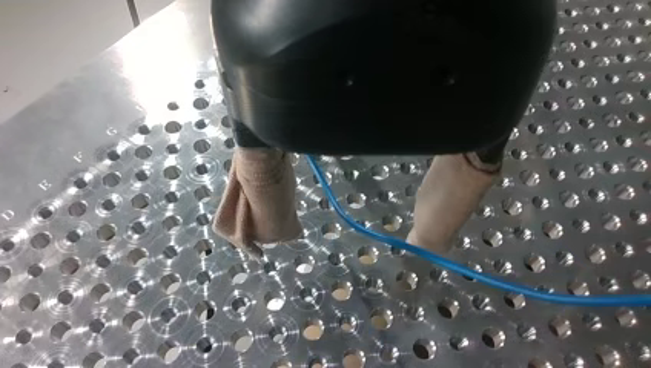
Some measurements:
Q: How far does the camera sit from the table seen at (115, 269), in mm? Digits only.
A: 201
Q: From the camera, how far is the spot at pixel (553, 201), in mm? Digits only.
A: 221
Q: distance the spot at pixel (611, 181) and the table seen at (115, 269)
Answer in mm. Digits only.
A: 233
